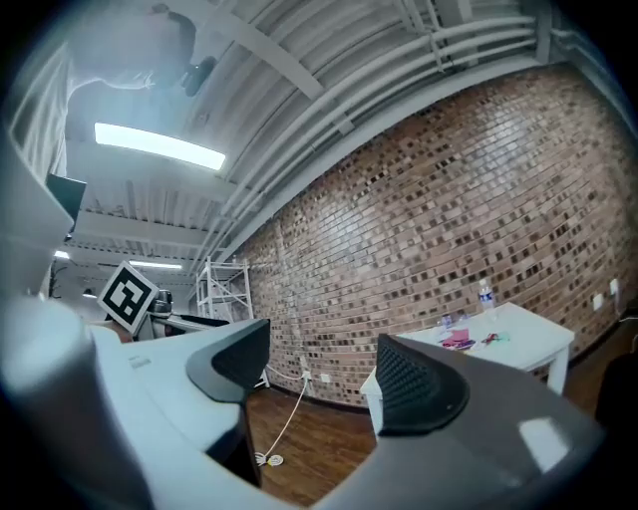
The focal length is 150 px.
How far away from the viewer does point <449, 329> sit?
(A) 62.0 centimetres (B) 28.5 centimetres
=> A
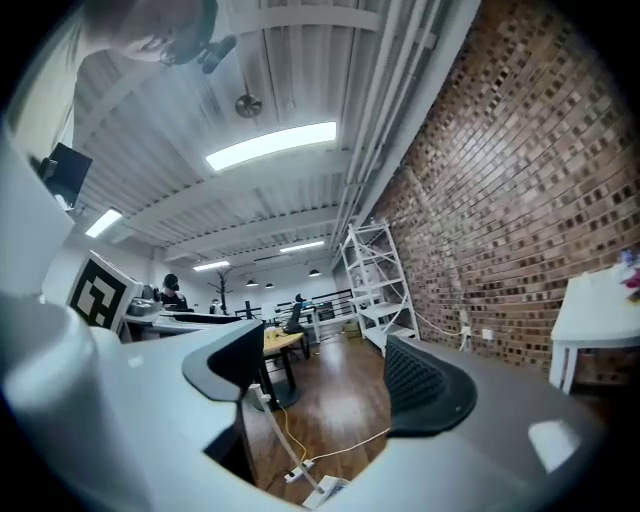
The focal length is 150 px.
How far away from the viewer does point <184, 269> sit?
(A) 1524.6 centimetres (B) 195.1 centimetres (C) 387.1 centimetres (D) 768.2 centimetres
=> C
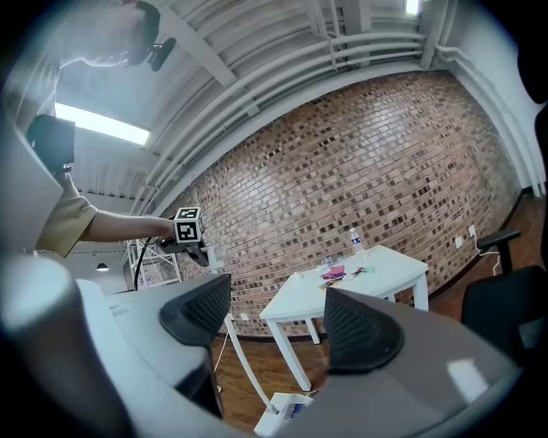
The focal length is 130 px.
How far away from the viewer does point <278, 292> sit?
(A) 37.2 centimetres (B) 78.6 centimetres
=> B
